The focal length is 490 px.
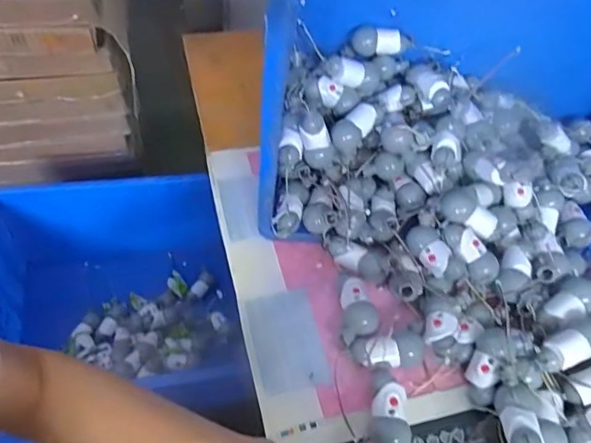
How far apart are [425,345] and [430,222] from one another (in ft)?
0.44

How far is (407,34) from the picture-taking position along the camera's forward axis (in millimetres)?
644

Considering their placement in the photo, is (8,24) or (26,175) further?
(26,175)

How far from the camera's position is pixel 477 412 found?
47.1 cm

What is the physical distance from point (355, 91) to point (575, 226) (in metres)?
0.32

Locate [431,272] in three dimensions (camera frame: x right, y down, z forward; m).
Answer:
(0.147, 0.055, 0.532)

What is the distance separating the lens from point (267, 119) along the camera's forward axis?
0.50 metres

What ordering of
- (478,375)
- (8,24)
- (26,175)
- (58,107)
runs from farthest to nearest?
(26,175), (58,107), (8,24), (478,375)

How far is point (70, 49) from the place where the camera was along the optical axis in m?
0.88

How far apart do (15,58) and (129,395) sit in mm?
743

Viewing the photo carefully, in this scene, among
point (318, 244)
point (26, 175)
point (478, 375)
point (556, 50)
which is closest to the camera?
point (478, 375)

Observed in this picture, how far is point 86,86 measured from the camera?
0.94 m

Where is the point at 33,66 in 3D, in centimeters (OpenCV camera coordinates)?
(-47.7, -28.2, 89.1)

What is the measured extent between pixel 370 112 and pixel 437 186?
0.382 feet

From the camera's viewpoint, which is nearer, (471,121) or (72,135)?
(471,121)

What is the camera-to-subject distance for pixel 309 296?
54.1 cm

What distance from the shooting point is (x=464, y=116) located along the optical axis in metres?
0.60

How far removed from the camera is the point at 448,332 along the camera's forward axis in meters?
0.48

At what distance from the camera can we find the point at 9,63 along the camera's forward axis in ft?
2.88

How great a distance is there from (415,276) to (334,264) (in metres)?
0.09

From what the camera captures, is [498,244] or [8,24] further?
[8,24]

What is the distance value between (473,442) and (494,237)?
216 millimetres

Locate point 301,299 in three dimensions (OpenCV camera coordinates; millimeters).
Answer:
(7, 85, 534)
